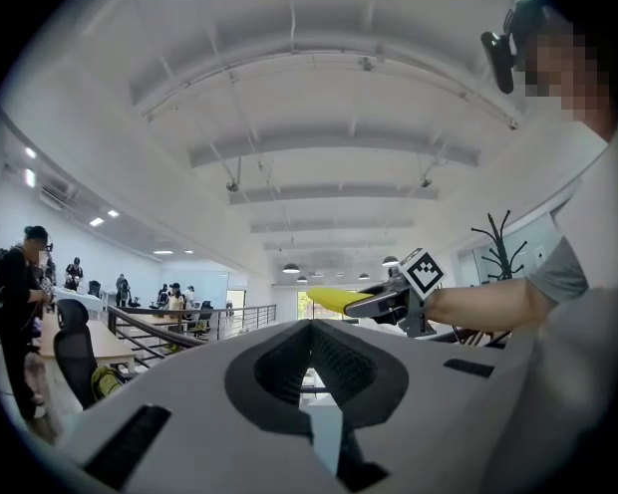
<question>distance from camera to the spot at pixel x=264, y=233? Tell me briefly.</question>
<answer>Estimated at 5.06m.</answer>
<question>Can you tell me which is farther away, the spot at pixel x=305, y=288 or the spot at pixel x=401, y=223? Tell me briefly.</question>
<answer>The spot at pixel x=305, y=288 is farther.</answer>
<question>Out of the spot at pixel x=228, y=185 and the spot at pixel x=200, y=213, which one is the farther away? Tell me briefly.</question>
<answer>The spot at pixel x=200, y=213 sits farther back.</answer>
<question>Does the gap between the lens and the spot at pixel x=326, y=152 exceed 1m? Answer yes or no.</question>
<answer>Yes.</answer>
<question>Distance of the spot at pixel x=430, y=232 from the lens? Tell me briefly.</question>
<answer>Roughly 4.57m.</answer>
